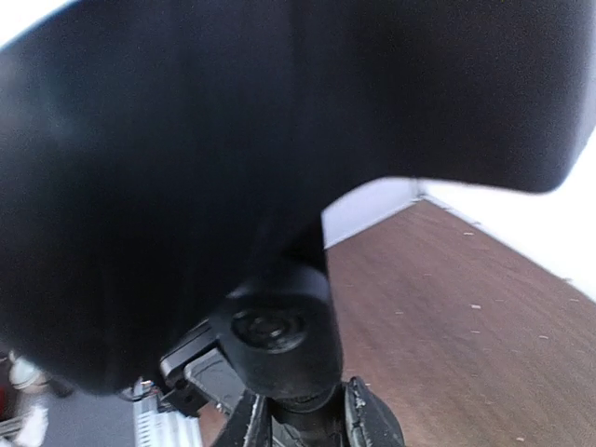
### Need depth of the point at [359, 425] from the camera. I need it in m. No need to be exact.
0.07 m.

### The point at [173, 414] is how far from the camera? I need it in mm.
466 mm.

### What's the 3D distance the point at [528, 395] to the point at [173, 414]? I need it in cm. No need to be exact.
58 cm.

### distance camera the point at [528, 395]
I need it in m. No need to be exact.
0.33 m.

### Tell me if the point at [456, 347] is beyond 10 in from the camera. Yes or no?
Yes.

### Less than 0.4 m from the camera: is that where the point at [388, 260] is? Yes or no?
No.

